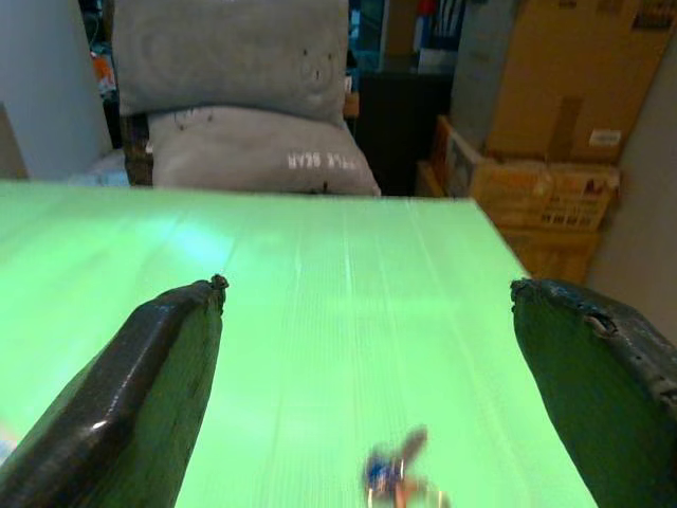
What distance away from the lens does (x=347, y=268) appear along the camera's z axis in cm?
37.1

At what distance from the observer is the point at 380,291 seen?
34.3cm

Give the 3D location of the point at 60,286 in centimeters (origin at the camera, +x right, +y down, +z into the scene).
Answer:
(-21.1, 2.9, 32.2)

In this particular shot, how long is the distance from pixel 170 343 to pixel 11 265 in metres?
0.362

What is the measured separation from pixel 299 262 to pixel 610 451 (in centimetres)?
31.6

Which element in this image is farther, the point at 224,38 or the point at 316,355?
the point at 224,38

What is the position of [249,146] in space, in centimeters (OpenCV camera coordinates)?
(-16.2, -18.5, 77.5)

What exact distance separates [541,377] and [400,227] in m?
0.362

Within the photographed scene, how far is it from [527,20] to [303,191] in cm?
52.5

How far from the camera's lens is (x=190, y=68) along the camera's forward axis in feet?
2.499

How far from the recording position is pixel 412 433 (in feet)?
0.751

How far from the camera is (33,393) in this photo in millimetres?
234

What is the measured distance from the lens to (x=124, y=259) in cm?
36.1

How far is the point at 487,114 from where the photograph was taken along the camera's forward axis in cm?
90.9

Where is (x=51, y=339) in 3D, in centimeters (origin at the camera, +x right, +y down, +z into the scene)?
(-18.4, 5.8, 27.2)

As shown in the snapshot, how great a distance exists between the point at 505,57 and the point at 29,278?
0.853m

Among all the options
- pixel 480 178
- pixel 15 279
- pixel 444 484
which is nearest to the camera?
pixel 444 484

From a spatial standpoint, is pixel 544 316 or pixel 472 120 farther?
pixel 472 120

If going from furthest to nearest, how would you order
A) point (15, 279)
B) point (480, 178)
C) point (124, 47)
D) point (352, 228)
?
point (480, 178) > point (124, 47) > point (352, 228) > point (15, 279)

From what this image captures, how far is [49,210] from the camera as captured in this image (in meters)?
0.435

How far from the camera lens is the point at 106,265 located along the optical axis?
1.157 ft

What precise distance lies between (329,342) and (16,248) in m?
0.291

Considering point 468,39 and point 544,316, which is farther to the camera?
point 468,39
